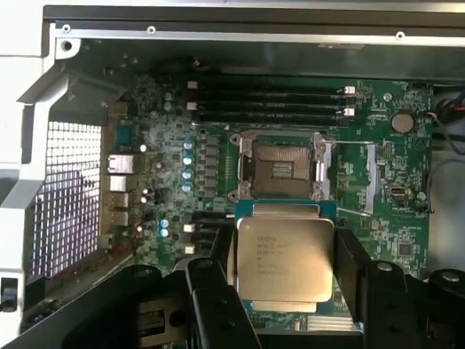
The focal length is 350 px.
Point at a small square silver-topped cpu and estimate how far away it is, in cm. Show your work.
Position in the image: (285, 253)
Edge pixels: (284, 301), (286, 218)
Size in the image = sqrt((286 - 284)**2 + (301 - 218)**2) = 83 px
Actual size ~ 3.3 cm
Distance = focal length * actual size / size in the image = 350 * 3.3 / 83 = 13.9 cm
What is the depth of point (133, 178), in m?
0.338
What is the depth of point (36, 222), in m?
0.213
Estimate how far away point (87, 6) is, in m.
0.199
